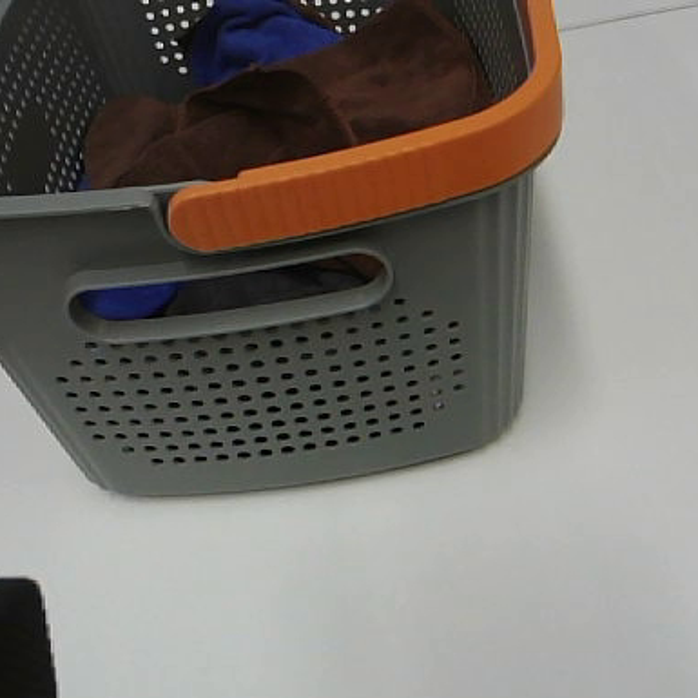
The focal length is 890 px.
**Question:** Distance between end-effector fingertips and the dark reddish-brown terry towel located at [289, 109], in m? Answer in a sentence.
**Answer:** The gap between the jaw tips and the dark reddish-brown terry towel located at [289, 109] is about 0.430 m.

